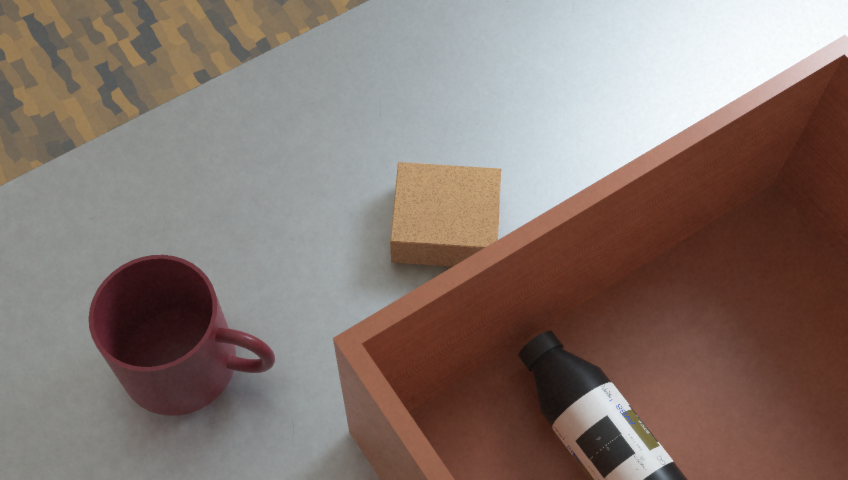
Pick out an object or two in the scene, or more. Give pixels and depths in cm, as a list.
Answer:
- bottle (593,416): 73.9 cm

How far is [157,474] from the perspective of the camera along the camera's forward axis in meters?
0.774

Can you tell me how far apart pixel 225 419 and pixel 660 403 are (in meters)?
0.311

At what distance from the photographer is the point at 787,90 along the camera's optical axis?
726 mm

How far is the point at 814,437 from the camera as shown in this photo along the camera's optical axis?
785mm

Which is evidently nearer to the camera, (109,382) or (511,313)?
(511,313)

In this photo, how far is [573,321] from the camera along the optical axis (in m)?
0.827

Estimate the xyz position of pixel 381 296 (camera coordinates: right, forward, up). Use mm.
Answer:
(-32, 839, -43)

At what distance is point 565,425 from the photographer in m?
0.748

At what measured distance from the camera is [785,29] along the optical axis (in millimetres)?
960

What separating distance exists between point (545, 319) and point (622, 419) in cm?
10.4

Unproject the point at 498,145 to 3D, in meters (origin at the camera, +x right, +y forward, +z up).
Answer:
(0.060, 0.903, 0.077)

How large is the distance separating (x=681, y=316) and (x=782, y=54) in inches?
10.64

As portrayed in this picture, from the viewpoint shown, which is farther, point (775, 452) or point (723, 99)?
point (723, 99)

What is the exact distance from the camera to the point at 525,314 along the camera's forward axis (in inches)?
30.44

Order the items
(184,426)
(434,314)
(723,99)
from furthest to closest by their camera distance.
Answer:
1. (723,99)
2. (184,426)
3. (434,314)

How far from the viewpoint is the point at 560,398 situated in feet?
2.459

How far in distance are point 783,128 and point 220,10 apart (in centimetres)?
154.1
